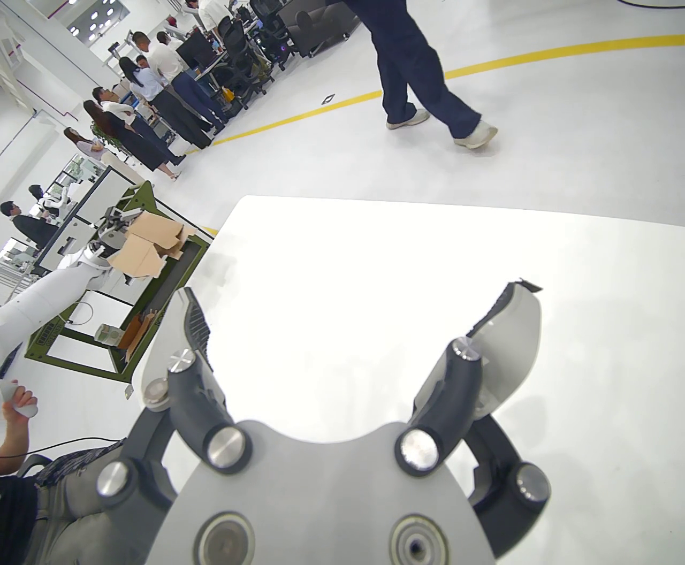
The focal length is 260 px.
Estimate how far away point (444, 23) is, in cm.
193.8
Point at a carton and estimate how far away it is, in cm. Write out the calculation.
Pixel: (155, 238)
Edges: (132, 276), (169, 219)
Apparent size = sqrt((169 - 132)^2 + (276 - 219)^2) = 68 px
Physical size: about 15.5 cm
Depth = focal length * physical size / apparent size = 260 * 15.5 / 68 = 59.3 cm
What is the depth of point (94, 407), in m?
1.847
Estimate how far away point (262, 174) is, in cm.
230.3
